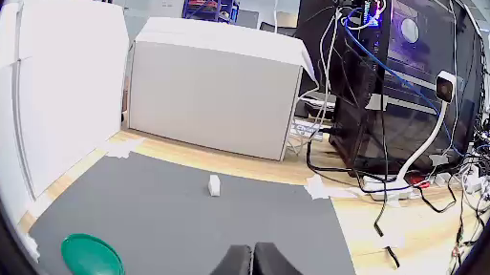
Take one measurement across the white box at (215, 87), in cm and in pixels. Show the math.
Physical size ≈ 24.8 cm
Edges: (204, 146), (228, 25)
Apparent size = sqrt((228 - 204)^2 + (146 - 25)^2) = 123 px
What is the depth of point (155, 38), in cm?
49.9
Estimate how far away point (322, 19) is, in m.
0.597
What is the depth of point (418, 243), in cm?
24.2
